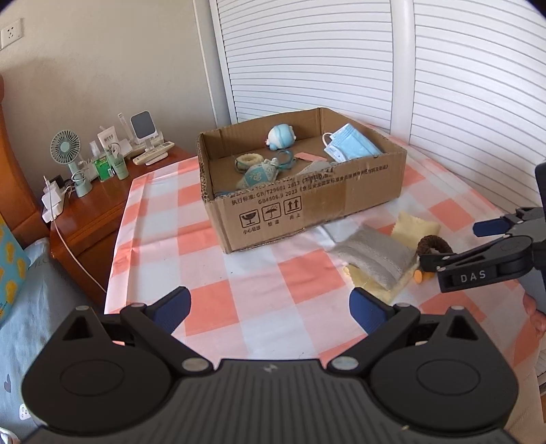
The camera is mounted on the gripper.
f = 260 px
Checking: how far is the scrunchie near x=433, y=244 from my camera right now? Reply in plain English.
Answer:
The camera is separated from the scrunchie near x=433, y=244 by 0.238m.
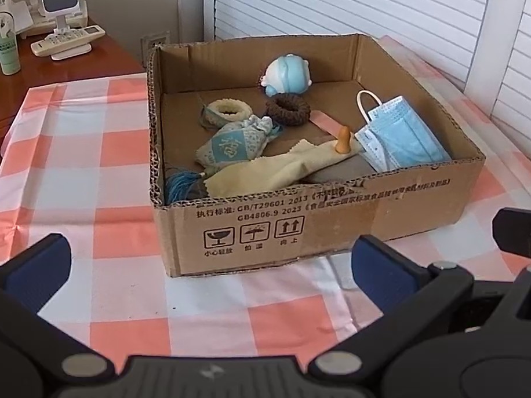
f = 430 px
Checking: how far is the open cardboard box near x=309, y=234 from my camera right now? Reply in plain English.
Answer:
The camera is separated from the open cardboard box near x=309, y=234 by 0.295m.
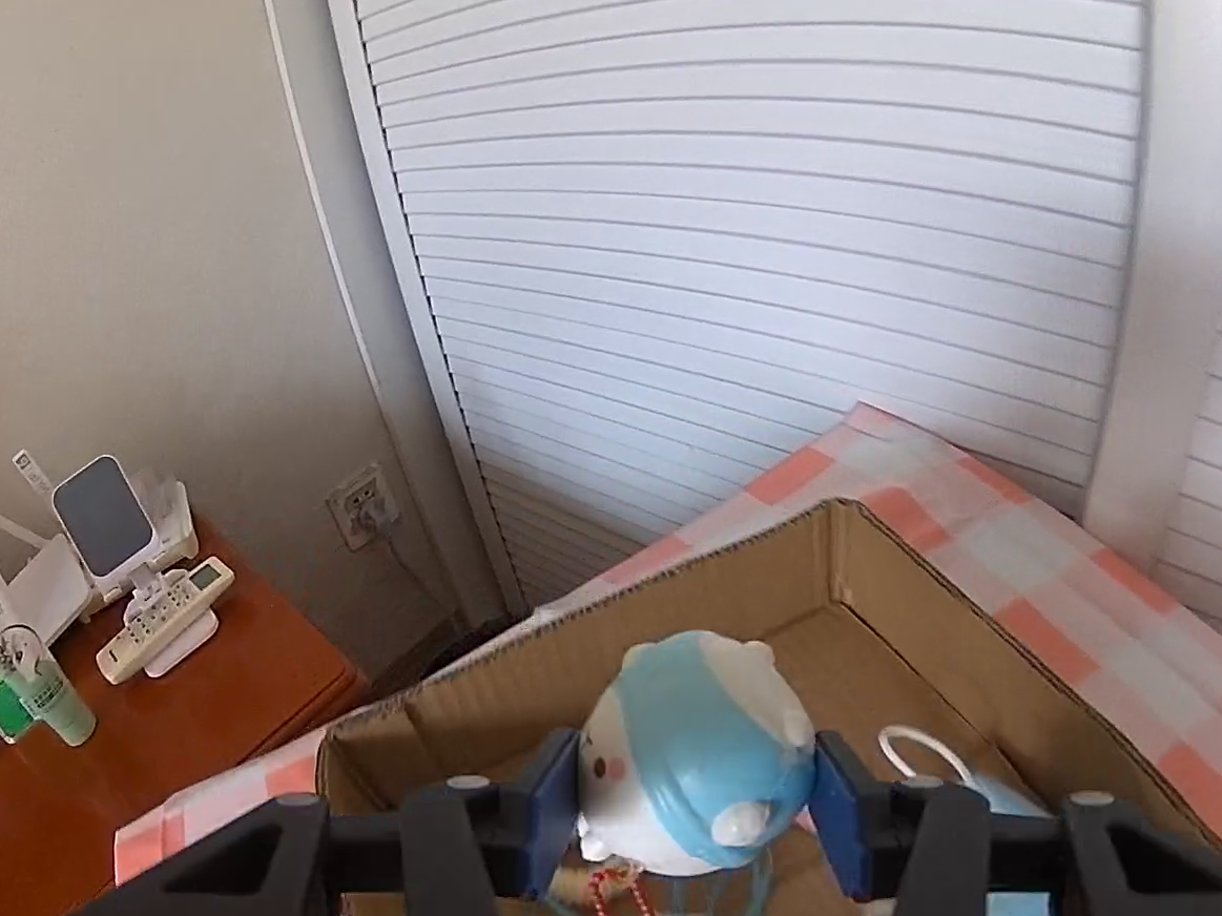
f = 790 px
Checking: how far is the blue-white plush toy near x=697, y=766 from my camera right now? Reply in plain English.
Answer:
The camera is separated from the blue-white plush toy near x=697, y=766 by 0.124m.
